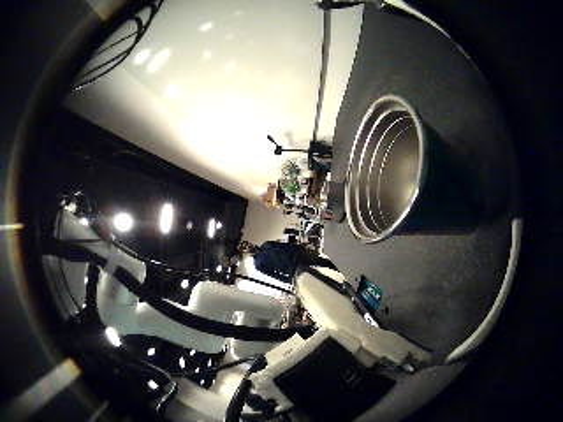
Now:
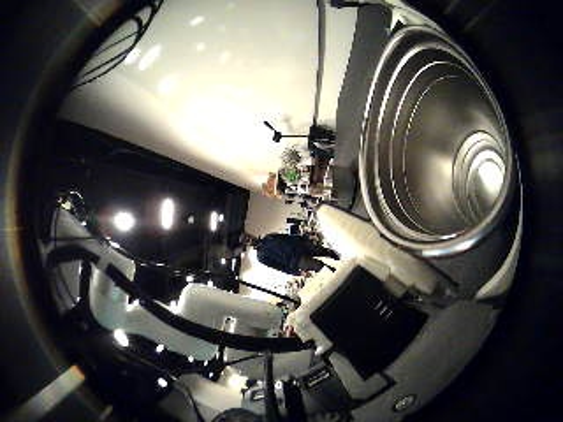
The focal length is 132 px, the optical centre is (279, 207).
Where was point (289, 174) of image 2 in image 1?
[288, 186]
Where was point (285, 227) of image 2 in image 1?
[283, 237]
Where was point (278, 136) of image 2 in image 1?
[280, 149]
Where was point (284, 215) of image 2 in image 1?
[282, 224]
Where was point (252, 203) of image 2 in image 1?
[250, 211]
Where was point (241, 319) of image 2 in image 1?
[248, 311]
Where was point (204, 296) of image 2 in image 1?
[214, 292]
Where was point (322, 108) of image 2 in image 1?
[322, 123]
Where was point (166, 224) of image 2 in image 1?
[165, 227]
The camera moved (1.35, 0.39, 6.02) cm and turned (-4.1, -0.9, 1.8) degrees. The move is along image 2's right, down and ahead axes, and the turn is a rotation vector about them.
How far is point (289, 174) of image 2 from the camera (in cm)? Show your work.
In image 1: (288, 186)
Lens distortion: small
Corrected for the turn = (288, 186) rotated by (4.1, 0.9, -1.8) degrees = (289, 176)
Parallax in y = 176 - 174 = 2 px, too small to triangulate
Depth by eye ≈ 164.2 cm
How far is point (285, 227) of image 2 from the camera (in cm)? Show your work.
In image 1: (283, 237)
Lens distortion: small
Corrected for the turn = (283, 237) rotated by (4.1, 0.9, -1.8) degrees = (286, 227)
Parallax in x = 286 - 285 = 1 px, too small to triangulate
Depth by eye ≈ 676.3 cm
